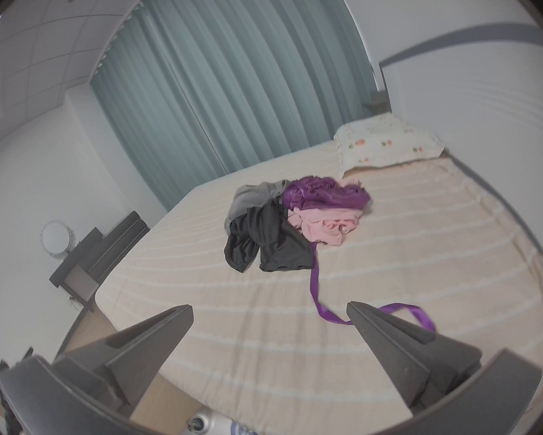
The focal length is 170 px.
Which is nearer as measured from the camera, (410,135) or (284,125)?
(410,135)

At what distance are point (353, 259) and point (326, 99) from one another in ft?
4.820

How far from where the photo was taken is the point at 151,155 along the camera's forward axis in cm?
204.9

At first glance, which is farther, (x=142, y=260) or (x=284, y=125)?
(x=284, y=125)

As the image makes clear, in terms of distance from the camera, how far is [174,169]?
83.14 inches

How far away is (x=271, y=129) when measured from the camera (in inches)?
60.24

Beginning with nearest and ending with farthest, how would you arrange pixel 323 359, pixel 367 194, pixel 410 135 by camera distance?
pixel 323 359
pixel 367 194
pixel 410 135

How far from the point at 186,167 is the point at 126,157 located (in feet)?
4.124

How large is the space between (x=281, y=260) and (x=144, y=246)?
1.096 metres

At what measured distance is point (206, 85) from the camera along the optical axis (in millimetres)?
1363

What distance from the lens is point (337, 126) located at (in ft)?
4.558

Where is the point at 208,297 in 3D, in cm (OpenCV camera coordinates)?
(-18.0, 22.8, 43.4)

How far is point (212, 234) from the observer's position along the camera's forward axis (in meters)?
0.723

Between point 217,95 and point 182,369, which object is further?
point 217,95

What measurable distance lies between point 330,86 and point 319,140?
49.5 centimetres

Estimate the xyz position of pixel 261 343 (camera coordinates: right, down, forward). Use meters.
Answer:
(-0.017, 0.245, 0.281)

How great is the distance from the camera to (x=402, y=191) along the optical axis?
45.0cm

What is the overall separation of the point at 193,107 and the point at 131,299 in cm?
184.4

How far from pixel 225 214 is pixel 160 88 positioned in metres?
1.891

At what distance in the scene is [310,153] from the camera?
1096mm

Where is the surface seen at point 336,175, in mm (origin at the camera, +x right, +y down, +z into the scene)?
(281, -184, 699)

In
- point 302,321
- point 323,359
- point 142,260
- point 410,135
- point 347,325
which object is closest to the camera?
point 323,359

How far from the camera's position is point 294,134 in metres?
1.507
